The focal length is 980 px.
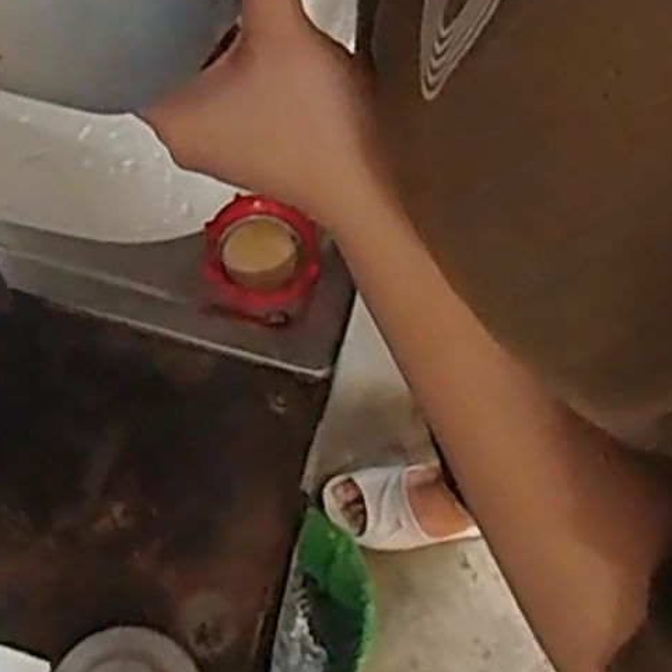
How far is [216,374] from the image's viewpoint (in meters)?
0.468

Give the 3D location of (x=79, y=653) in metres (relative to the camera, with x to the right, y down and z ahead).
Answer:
(-0.106, 0.129, 0.405)

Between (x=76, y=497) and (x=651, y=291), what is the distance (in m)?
0.312

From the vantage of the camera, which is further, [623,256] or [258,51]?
[258,51]

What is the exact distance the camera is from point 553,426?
338 mm

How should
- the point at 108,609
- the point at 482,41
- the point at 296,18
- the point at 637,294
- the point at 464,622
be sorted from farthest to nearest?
1. the point at 464,622
2. the point at 108,609
3. the point at 296,18
4. the point at 482,41
5. the point at 637,294

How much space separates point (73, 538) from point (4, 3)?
0.834 ft

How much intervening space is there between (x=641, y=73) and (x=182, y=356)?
306mm

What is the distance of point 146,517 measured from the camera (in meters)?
0.443

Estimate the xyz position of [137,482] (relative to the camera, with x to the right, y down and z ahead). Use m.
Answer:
(-0.091, 0.067, 0.449)

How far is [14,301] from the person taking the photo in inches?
18.49

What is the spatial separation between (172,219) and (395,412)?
85.7 cm

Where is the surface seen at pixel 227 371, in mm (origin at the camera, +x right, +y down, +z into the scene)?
(-53, 17, 469)

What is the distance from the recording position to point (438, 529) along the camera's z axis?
1.370 meters

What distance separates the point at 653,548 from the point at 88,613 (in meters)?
0.234

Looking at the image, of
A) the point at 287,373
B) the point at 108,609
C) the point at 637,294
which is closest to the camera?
the point at 637,294

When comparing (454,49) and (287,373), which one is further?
(287,373)

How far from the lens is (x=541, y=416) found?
0.338m

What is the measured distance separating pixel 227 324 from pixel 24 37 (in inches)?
8.67

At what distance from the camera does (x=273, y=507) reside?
1.482ft

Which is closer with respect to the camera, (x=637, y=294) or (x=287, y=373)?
(x=637, y=294)

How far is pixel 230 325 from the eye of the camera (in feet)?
1.559

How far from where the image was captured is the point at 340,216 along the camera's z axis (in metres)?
0.351
